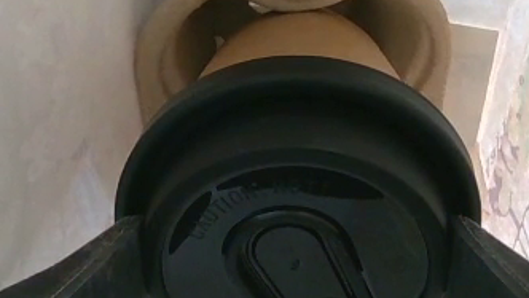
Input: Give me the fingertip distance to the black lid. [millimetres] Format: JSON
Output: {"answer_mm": 24}
